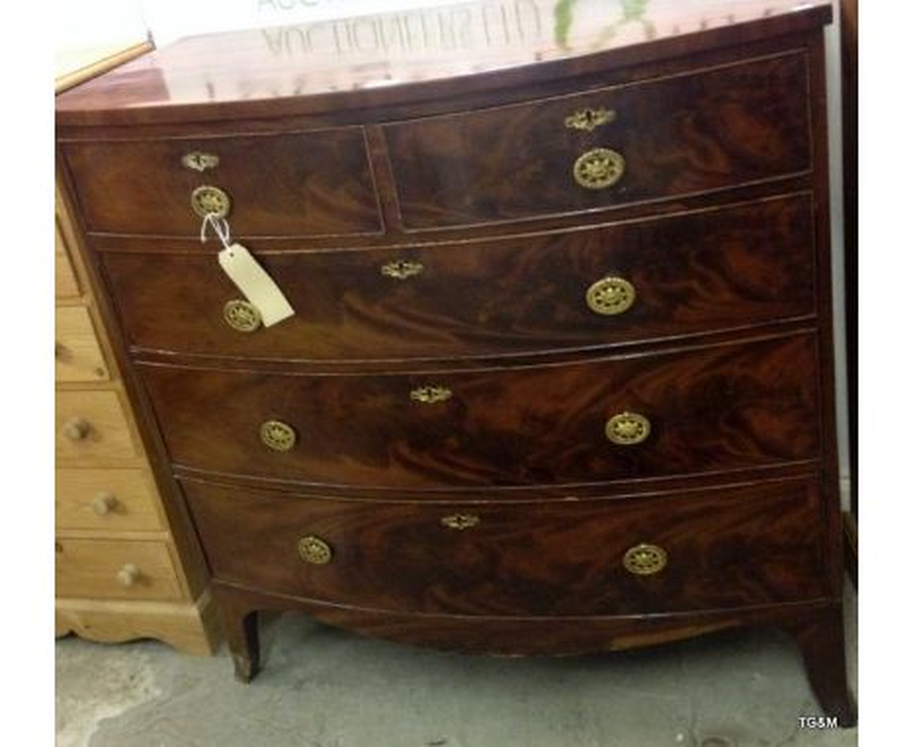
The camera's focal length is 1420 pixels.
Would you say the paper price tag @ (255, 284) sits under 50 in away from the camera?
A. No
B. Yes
A
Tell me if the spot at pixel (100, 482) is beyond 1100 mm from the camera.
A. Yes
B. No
A
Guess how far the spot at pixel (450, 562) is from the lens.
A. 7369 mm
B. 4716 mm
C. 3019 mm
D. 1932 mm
D
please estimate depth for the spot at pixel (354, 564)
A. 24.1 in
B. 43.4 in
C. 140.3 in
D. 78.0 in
D
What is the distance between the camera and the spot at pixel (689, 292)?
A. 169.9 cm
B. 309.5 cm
A
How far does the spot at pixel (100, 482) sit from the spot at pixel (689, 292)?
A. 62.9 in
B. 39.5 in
B
